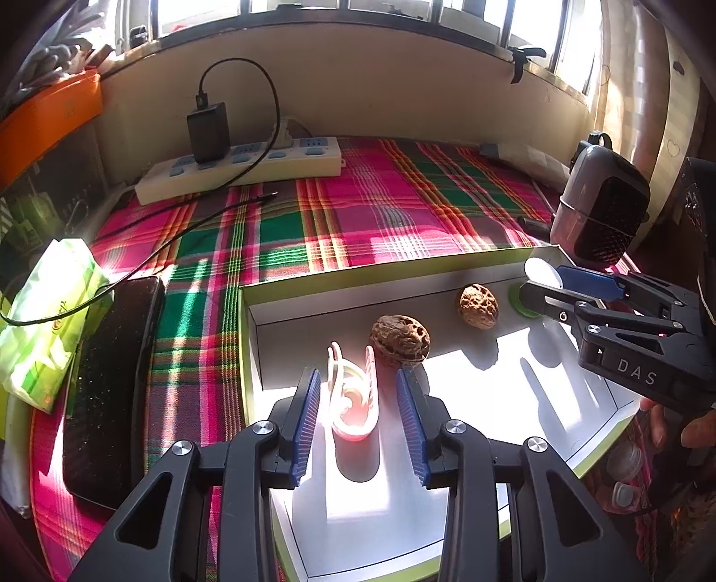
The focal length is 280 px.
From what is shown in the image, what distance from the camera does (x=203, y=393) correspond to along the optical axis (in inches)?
5.15

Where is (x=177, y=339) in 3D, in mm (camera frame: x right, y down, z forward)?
(-115, 23, 148)

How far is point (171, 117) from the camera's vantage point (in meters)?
0.266

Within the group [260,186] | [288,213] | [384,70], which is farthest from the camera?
[384,70]

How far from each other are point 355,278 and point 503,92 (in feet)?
1.583

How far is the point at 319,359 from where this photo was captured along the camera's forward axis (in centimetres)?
14.8

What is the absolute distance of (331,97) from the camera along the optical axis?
0.323 metres

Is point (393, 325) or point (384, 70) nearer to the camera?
point (393, 325)

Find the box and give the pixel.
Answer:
[250,314]

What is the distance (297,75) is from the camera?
0.930ft

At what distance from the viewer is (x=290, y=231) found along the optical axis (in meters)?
0.216

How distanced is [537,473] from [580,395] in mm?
144

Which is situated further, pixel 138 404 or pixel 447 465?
pixel 138 404

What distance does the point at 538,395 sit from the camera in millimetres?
142

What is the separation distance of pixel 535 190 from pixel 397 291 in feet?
1.158

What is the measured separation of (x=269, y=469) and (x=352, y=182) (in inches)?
11.02

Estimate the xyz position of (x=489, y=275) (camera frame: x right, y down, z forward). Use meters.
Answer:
(0.097, -0.021, 0.186)

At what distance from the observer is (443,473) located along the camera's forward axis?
63 millimetres
